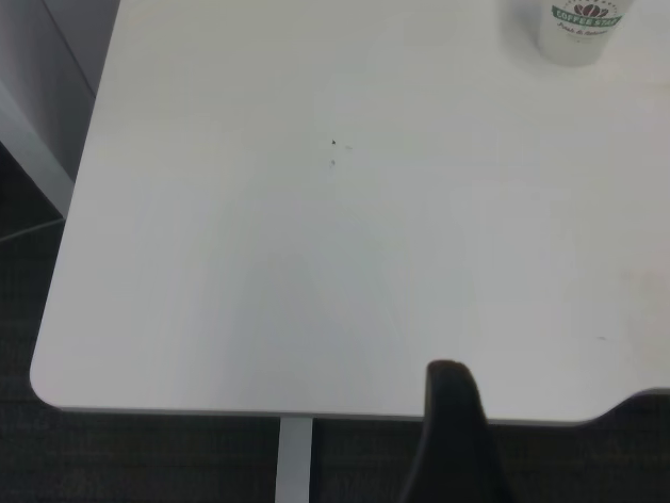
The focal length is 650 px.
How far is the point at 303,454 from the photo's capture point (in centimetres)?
128.3

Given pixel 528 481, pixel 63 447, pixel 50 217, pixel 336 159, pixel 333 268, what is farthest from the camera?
pixel 50 217

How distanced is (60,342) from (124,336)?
0.048 m

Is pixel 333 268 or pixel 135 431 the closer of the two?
pixel 333 268

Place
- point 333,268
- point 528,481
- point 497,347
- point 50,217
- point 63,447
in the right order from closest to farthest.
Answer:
point 497,347 < point 333,268 < point 528,481 < point 63,447 < point 50,217

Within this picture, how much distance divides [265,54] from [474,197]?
0.798 ft

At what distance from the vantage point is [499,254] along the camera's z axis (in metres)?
0.516

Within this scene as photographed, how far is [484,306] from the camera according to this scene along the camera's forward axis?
1.630 ft

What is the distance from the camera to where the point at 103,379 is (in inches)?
19.19

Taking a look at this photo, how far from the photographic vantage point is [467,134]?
1.868ft

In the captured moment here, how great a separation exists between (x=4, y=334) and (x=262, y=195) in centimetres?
116.7

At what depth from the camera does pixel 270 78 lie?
609 mm

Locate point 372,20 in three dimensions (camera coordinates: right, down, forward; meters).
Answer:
(0.036, -0.223, 0.635)

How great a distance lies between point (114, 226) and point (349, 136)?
21.3 cm

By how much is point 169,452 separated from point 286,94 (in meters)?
0.968

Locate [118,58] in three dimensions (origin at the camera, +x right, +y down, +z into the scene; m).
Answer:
(-0.205, -0.183, 0.628)

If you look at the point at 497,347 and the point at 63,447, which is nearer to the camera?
the point at 497,347

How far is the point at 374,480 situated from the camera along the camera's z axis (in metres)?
1.280

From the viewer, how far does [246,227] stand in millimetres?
538

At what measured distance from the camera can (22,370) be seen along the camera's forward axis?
1.436 m

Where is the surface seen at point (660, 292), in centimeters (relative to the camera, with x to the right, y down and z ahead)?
(24.6, 3.1, 49.5)

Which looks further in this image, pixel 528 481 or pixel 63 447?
pixel 63 447

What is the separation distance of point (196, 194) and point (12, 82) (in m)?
0.179
